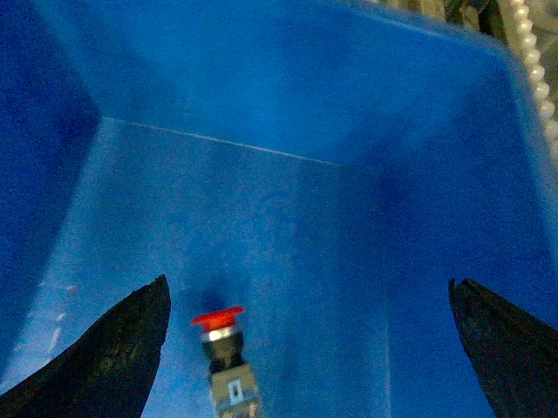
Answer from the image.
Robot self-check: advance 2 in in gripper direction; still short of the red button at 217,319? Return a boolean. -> true
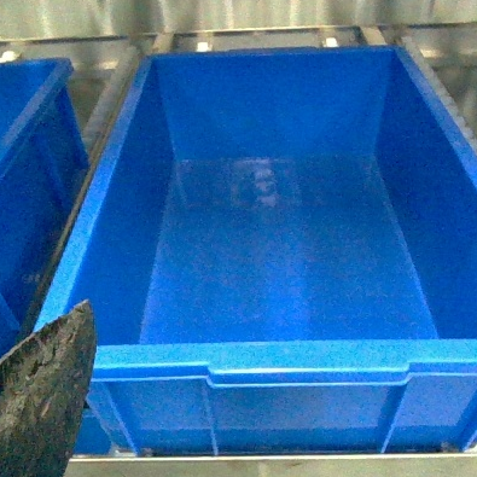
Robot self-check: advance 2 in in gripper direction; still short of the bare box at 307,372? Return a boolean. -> true
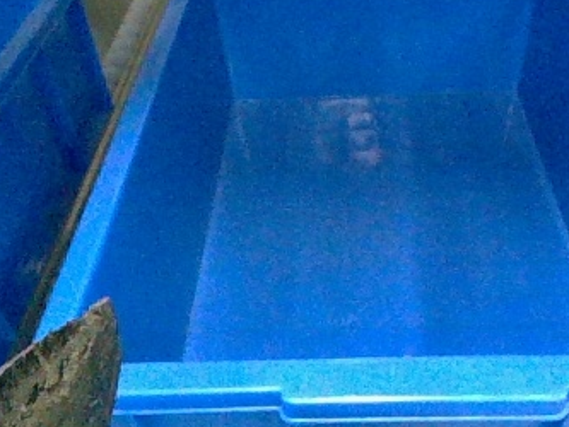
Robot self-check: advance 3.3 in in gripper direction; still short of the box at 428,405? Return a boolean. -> true
